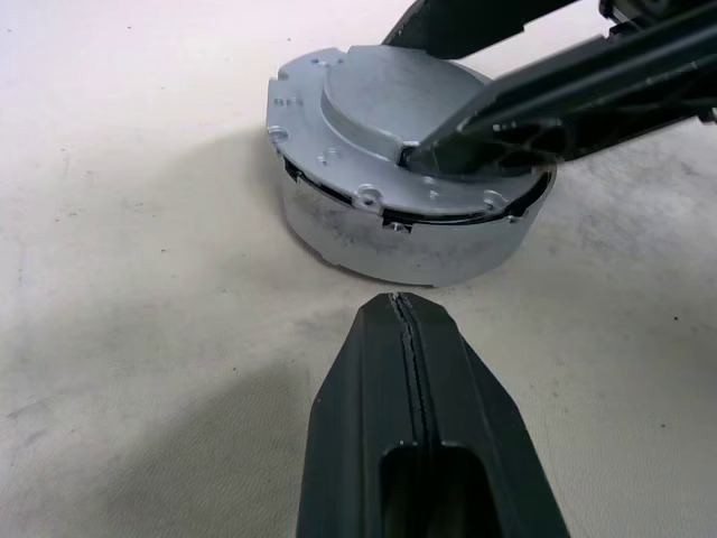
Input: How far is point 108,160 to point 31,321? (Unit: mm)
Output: Measured point to point, point 108,160 and point 31,321 are 72 mm apart.
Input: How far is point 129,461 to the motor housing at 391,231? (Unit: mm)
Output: Measured point to point, point 129,461 and the motor housing at 391,231 are 83 mm apart.
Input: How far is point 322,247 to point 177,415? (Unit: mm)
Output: Measured point to point, point 322,247 and point 177,415 are 61 mm apart.
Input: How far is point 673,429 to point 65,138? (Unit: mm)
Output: Measured point to point, point 673,429 and point 65,138 are 227 mm apart.
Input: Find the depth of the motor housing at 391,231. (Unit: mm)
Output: In camera coordinates, the motor housing at 391,231 has a depth of 119 mm.
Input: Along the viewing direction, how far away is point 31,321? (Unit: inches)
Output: In this image, the depth of point 31,321 is roughly 4.7 in.
